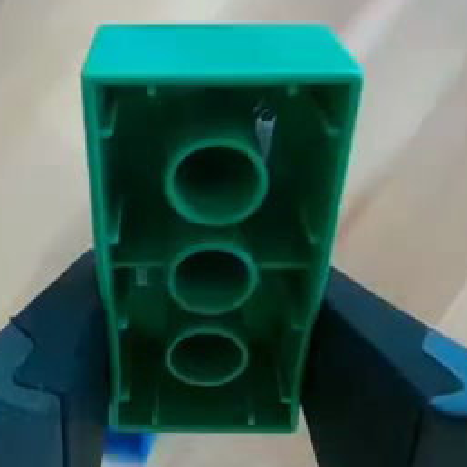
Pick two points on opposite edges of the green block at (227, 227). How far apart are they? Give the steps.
Physical size ≈ 3.1 cm
Endpoints: (93, 227), (335, 227)
Apparent size = 335 - 93 = 242 px
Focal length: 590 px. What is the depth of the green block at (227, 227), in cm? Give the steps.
Depth = focal length * physical size / apparent size = 590 * 3.1 / 242 = 7.6 cm
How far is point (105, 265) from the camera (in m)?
0.08
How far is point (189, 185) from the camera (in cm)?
7.7
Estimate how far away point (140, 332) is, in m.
0.09
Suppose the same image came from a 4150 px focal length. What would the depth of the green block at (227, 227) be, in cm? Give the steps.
Depth = focal length * physical size / apparent size = 4150 * 3.1 / 242 = 53.2 cm
